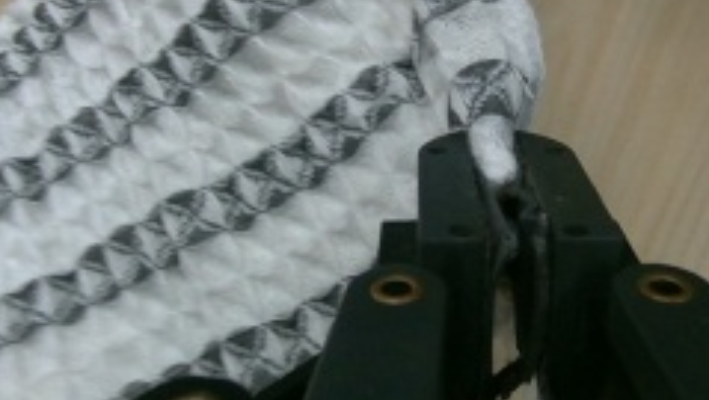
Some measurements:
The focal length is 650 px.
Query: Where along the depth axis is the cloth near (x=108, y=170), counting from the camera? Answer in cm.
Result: 17.0 centimetres
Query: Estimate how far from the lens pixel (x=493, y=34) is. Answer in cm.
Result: 11.1 centimetres
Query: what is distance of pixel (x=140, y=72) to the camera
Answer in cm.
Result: 17.2 centimetres
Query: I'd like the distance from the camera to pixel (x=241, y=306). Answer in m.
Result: 0.142 metres
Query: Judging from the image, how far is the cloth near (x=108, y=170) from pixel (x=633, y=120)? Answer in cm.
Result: 13.6 centimetres
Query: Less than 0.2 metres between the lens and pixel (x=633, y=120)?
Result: Yes
